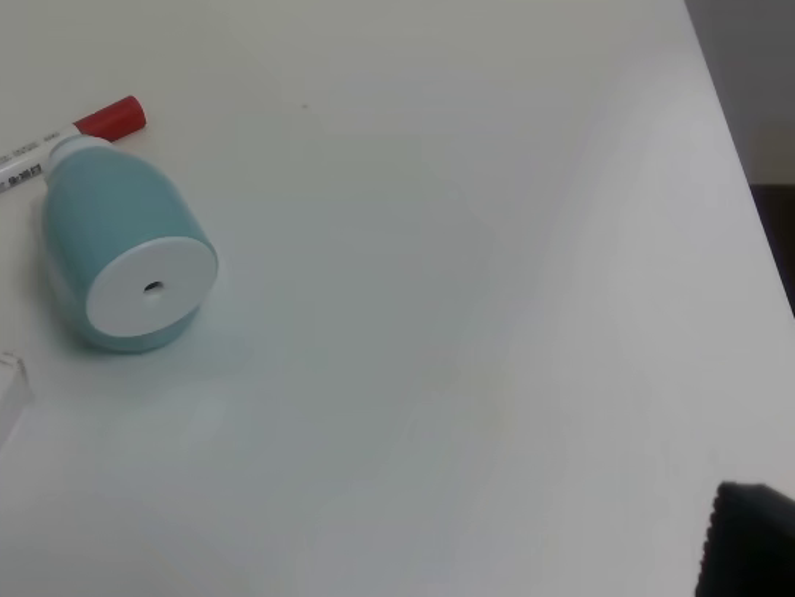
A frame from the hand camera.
the sharpener seen at x=129, y=264 lateral offset from the jaws:
0.08 metres to the left
the sharpener seen at x=129, y=264 offset from the gripper tips along pointing direction:
0.25 metres
